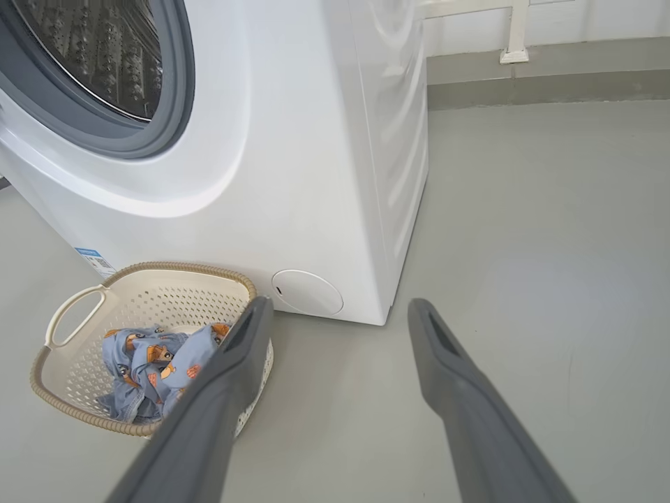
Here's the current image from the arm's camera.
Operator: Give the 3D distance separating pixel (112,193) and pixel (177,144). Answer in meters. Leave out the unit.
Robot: 0.176
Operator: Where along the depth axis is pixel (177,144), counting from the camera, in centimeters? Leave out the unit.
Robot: 37.5
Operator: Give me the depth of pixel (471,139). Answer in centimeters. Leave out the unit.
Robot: 81.3
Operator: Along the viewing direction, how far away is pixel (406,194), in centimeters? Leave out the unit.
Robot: 53.3
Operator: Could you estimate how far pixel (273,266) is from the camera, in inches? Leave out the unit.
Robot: 17.8
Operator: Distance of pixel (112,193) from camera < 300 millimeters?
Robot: No.
